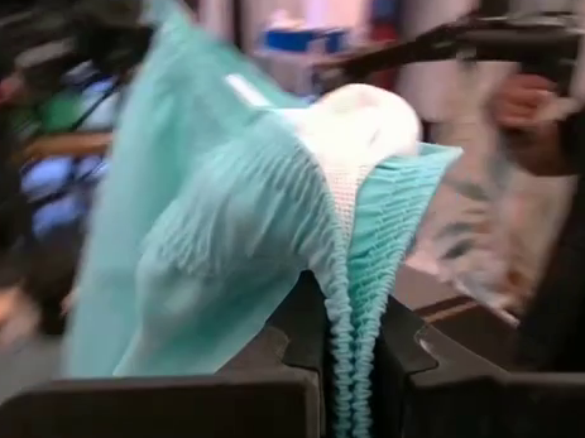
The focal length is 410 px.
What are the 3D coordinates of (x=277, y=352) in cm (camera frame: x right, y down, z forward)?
(-0.2, 2.1, 6.4)

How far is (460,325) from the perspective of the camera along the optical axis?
2063mm

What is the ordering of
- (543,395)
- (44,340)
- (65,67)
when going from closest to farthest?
(543,395), (65,67), (44,340)

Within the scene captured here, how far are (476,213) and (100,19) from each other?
2277 mm

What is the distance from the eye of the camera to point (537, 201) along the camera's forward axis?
2013mm

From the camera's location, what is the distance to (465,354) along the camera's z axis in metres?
0.063

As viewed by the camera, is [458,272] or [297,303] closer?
[297,303]

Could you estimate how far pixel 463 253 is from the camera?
2.382 m

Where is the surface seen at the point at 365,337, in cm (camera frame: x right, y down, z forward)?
(1.3, 2.2, 7.5)

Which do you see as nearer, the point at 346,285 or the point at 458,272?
the point at 346,285

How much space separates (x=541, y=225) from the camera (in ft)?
6.642

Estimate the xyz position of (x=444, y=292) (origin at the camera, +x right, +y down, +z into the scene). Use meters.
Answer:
(0.876, 0.424, 2.342)

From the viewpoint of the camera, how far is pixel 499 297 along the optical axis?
2246 millimetres

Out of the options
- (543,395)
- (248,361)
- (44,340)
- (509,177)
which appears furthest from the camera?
(509,177)

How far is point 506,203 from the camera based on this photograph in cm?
214.1

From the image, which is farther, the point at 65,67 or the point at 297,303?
the point at 65,67

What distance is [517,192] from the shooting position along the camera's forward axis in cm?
208.2

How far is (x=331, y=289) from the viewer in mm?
89

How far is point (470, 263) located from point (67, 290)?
7.144ft

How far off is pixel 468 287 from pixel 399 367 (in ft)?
8.403

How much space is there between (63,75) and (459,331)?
6.800 ft

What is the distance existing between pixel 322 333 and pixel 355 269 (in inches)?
1.00

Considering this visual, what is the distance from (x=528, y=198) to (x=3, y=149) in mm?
2163
